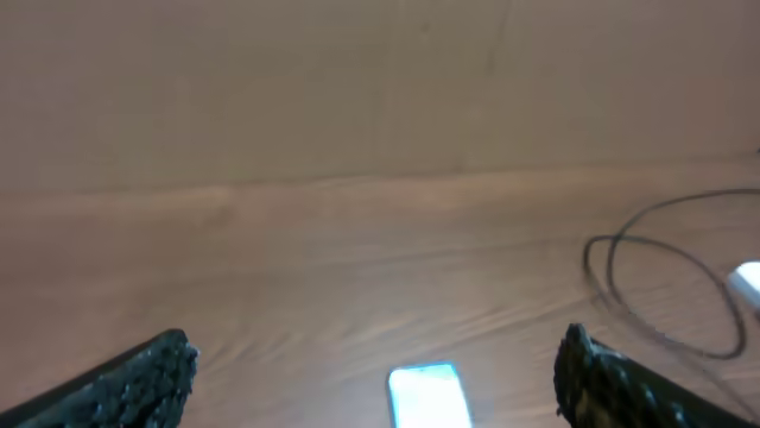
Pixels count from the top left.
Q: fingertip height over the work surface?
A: 33.4 centimetres
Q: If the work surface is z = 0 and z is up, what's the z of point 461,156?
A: 3.2 centimetres
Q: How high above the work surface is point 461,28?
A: 23.5 centimetres
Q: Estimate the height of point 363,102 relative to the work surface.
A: 13.3 centimetres
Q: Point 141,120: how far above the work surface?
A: 11.6 centimetres
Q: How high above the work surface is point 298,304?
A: 0.0 centimetres
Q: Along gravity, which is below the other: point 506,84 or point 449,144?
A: point 449,144
